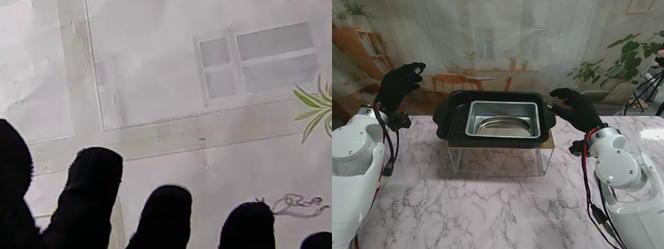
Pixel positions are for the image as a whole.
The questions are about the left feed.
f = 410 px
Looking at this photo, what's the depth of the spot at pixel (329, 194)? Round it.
Around 22 in
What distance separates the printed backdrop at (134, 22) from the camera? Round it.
Around 23 in
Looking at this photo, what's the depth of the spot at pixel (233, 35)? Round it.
Around 23 in
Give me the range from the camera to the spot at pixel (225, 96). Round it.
Around 22 in
